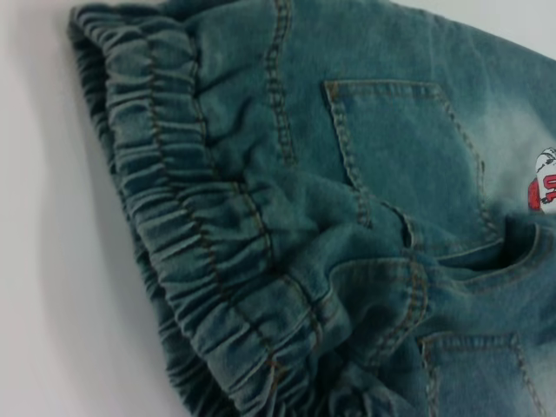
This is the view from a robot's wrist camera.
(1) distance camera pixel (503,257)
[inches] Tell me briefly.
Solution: The estimated depth of pixel (503,257) from the camera is 12.9 in.
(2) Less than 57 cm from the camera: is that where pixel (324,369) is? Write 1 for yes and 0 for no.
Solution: 1
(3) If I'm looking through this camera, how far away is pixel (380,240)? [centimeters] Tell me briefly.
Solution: From the lens, pixel (380,240) is about 25.1 cm away.
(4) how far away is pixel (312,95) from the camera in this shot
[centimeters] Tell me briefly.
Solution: From the lens, pixel (312,95) is about 27.7 cm away.
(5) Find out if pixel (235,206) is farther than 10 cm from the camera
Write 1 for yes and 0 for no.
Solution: 1
